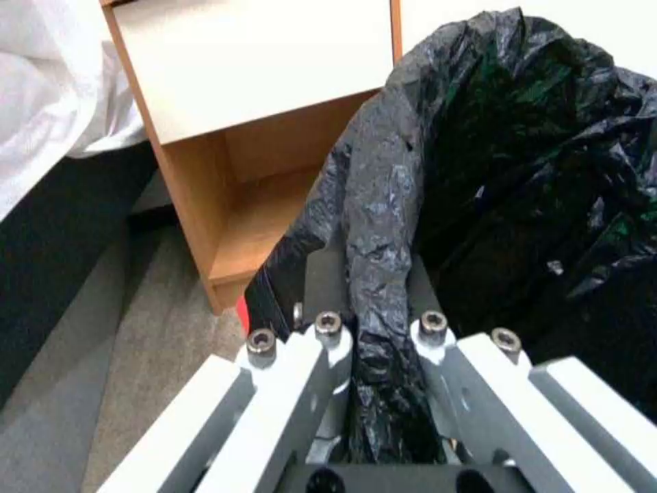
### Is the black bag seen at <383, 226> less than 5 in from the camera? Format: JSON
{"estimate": true}

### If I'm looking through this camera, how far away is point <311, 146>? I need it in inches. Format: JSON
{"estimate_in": 34.0}

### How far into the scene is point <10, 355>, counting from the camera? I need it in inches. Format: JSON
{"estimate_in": 13.2}

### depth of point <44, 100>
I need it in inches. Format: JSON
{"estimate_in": 12.6}

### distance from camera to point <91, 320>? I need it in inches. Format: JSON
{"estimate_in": 21.8}

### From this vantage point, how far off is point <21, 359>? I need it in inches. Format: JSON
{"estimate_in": 13.8}

